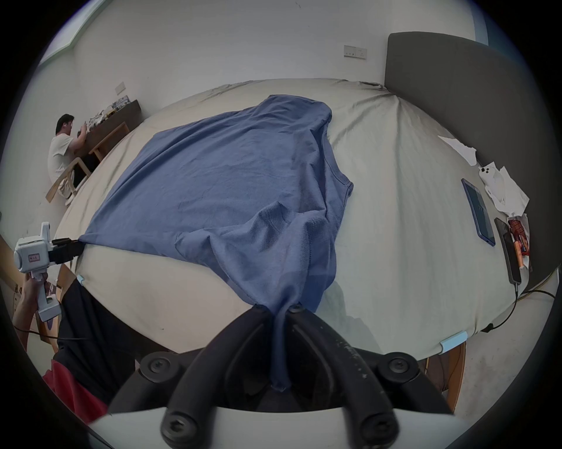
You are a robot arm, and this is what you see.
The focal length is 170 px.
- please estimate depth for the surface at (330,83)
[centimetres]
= 75.0
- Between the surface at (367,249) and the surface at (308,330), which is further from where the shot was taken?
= surface at (367,249)
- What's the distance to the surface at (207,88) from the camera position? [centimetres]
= 98.9
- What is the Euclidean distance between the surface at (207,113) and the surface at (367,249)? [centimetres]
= 72.2
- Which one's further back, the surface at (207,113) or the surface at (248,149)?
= surface at (207,113)
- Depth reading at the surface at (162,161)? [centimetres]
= 33.0
